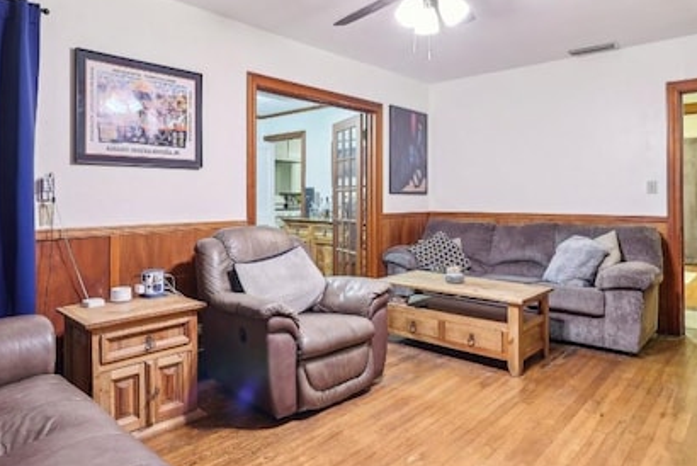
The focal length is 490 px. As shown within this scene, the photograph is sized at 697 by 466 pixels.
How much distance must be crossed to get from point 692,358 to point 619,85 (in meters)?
2.26

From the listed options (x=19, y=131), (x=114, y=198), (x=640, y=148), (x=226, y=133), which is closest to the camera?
(x=19, y=131)

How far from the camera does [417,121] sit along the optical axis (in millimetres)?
5268

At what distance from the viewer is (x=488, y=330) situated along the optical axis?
3.36m

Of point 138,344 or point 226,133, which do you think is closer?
point 138,344

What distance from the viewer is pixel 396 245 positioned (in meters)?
5.02

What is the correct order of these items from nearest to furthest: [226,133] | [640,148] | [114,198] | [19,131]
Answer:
[19,131]
[114,198]
[226,133]
[640,148]

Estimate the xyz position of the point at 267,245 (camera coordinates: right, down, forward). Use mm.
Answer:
(-519, 72, 3118)

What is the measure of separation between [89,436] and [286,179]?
6.50 meters

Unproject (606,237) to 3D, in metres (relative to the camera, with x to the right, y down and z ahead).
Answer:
(2.12, 0.02, 4.10)

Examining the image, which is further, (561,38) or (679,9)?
(561,38)

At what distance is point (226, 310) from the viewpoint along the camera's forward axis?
105 inches

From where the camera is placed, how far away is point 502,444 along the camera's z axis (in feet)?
7.94

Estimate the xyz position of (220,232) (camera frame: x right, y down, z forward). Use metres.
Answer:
(-0.80, -0.01, 3.02)

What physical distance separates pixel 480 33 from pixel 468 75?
1.39 meters

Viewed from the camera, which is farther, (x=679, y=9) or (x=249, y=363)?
(x=679, y=9)

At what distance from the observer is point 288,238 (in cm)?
325

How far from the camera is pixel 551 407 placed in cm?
283

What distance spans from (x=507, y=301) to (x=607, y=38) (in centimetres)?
240

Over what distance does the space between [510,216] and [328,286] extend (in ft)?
8.63

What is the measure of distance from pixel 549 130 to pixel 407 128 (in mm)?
1390

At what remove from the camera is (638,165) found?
4.24 m

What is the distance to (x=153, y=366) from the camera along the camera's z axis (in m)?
2.45
